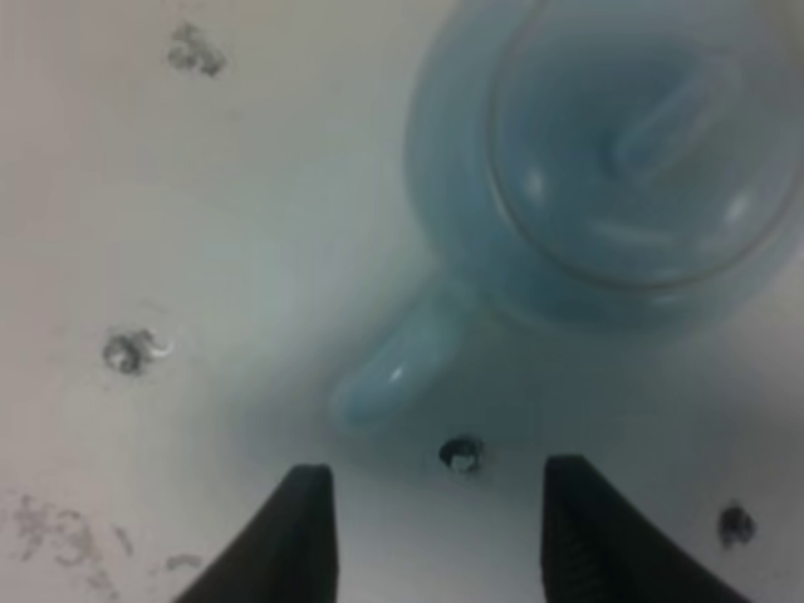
Along the camera's viewing axis, the lid is 18.0 centimetres out.
The width across the handle at (422,346) works out to 1.6 centimetres.
The true length of the handle at (422,346), not its pixel size, is 4.6 centimetres.
Relative to the camera, the handle at (422,346) sits at a depth of 18.7 centimetres.
